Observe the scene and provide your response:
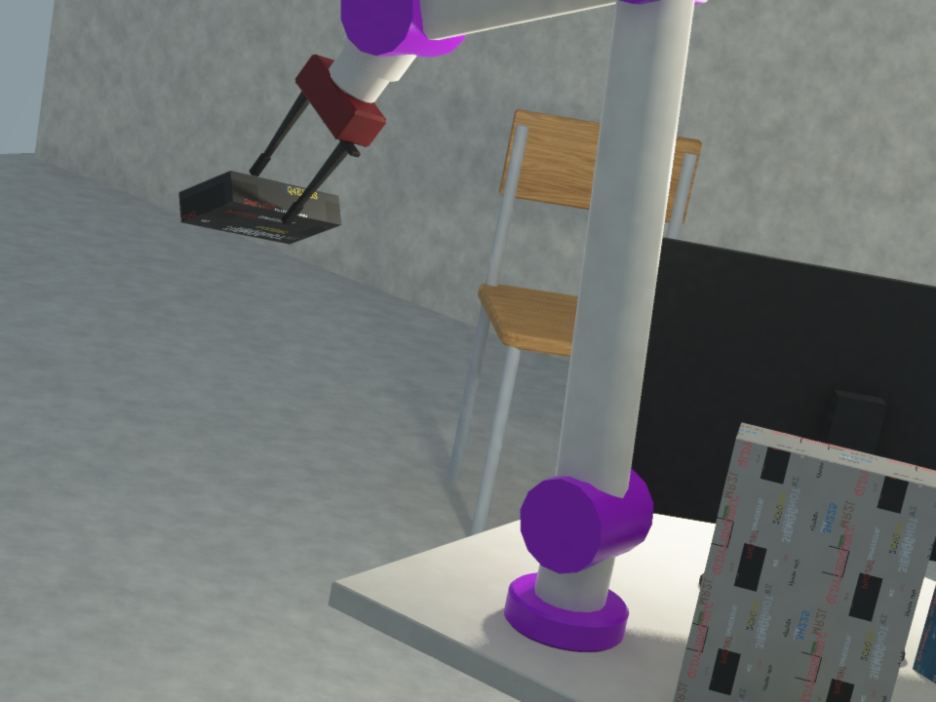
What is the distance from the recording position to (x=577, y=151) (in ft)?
13.414

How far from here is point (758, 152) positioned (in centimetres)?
497.1

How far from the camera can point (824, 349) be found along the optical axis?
6.817 feet

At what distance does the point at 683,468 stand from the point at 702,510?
55 mm

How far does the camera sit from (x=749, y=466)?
1.795 m

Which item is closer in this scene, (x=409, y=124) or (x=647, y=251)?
(x=647, y=251)

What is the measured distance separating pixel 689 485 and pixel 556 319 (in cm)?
185.7

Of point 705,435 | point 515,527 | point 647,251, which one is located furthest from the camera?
point 515,527

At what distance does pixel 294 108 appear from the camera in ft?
7.126

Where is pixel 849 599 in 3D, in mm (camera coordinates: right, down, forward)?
(366, 238, 1803)

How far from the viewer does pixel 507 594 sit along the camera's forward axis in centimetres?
201.9

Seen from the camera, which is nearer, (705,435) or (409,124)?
(705,435)

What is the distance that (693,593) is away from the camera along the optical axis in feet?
7.184

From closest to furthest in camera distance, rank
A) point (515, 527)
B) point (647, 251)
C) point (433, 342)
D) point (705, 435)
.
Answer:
point (647, 251) < point (705, 435) < point (515, 527) < point (433, 342)

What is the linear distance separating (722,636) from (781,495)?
0.156 m

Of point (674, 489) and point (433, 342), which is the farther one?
point (433, 342)

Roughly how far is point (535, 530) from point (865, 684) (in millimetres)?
372

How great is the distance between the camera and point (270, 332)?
5123 mm

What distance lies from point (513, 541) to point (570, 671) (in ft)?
1.113

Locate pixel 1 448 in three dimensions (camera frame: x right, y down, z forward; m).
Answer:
(-0.972, 0.204, 3.918)

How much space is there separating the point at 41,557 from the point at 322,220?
4.819 feet

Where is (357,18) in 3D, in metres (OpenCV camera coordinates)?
(-0.121, -0.363, 2.052)

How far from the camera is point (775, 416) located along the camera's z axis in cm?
209.8
